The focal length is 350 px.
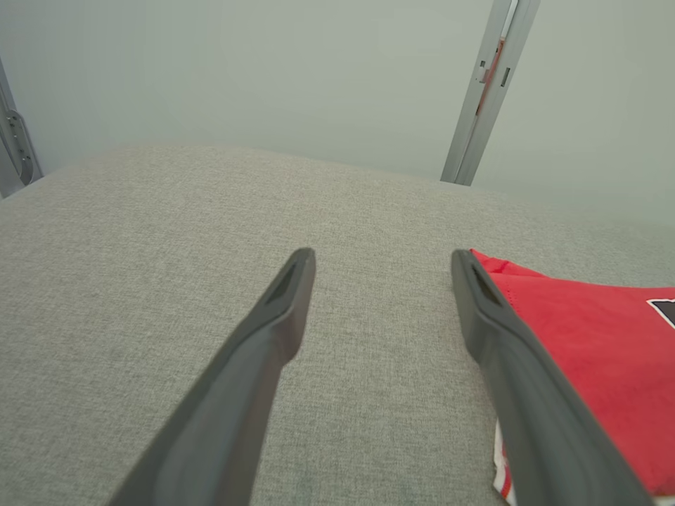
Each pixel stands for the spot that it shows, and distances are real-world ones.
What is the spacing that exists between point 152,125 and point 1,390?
735 millimetres

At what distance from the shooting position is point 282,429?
181mm

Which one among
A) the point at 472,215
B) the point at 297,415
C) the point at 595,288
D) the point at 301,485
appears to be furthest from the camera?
the point at 472,215

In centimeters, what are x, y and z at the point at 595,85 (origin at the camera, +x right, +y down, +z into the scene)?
(51.2, -33.5, 61.0)

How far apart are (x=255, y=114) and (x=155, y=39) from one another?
0.230m

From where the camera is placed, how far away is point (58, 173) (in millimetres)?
385

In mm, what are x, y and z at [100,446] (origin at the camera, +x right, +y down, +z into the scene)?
(-112, 92, 171)

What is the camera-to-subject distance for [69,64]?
0.729 m

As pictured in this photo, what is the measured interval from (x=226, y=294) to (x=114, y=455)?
10.5 cm

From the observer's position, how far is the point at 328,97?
698mm

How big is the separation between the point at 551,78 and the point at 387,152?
357mm

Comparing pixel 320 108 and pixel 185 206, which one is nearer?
pixel 185 206

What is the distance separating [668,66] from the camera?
0.569m

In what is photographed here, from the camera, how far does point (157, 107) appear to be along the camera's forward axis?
758mm

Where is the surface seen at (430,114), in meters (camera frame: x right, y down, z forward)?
(0.195, -0.290, 0.689)

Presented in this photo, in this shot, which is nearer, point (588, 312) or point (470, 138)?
point (588, 312)

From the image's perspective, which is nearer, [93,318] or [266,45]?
[93,318]

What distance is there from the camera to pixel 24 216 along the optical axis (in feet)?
1.003

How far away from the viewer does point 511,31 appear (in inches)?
22.95

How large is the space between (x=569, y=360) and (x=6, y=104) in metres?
1.130

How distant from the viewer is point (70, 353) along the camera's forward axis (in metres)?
0.203

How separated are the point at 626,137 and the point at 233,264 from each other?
0.838 m

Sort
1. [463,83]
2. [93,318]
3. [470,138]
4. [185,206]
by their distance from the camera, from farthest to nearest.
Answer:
[470,138]
[463,83]
[185,206]
[93,318]
